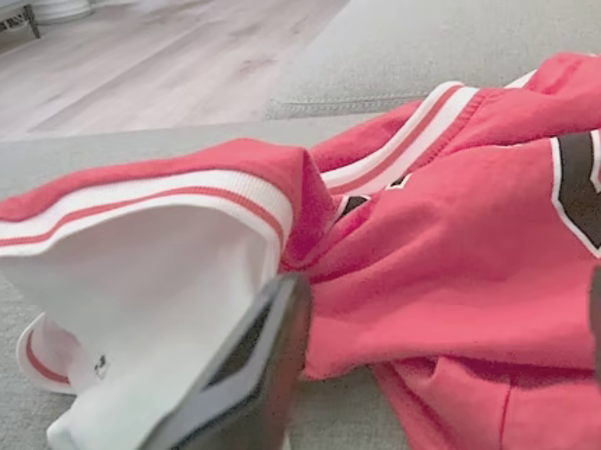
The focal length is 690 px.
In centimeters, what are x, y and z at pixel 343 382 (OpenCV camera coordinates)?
(1.5, 5.4, 23.7)

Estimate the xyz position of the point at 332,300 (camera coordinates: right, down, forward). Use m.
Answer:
(0.011, 0.025, 0.228)

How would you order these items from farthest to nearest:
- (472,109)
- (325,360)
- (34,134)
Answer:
(34,134)
(472,109)
(325,360)

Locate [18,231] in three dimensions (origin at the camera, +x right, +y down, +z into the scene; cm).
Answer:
(-8.0, 0.2, 22.0)

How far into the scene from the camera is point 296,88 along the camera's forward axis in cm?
71.4

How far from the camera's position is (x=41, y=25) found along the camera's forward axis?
137.21 inches

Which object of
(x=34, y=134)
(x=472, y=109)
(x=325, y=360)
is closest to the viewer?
(x=325, y=360)

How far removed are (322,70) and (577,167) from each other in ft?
1.702

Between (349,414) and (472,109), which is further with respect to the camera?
(472,109)

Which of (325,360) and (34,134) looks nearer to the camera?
(325,360)

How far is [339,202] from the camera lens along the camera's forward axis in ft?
0.876

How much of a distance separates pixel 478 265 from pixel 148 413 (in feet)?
0.368

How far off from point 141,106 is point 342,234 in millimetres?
1851

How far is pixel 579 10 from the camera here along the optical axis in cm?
71.1

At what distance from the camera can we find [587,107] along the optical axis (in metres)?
0.248

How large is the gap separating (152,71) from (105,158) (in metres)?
1.934

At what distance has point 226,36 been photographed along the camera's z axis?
266.0 centimetres

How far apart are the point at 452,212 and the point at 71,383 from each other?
149 mm

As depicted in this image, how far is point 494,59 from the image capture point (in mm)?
650

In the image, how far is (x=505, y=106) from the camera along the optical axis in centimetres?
25.9

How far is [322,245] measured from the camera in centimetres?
23.6

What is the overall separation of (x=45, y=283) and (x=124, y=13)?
3.479 m
